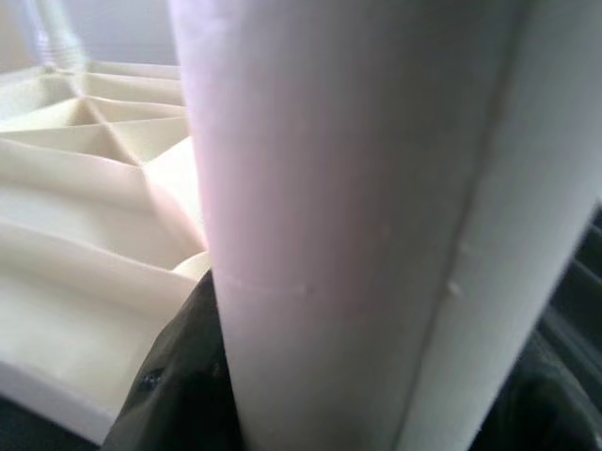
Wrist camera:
Could you work out the distance between the leg at [356, 188] and the point at [563, 206]? I need it in centimeters.
3.3 centimetres.
Distance from camera to the leg at [356, 188]: does it exceed 2 centimetres?
Yes.
Tell me the distance between the camera and the point at [262, 178]. I need it in centimeters.
5.1 centimetres.
how far away is the point at [152, 379] from the camera in this shot
I need it in centimeters.
5.7 centimetres.
Estimate the distance from the camera to the point at [368, 243]. I need it in centimeters.
4.9 centimetres.
Kindly provide the distance between the point at [177, 365] and the point at [486, 427]. I need it in centimeters.
5.0 centimetres.
Tell me the distance from the viewpoint to the point at [555, 52]. I need it in centimeters.
4.1 centimetres.
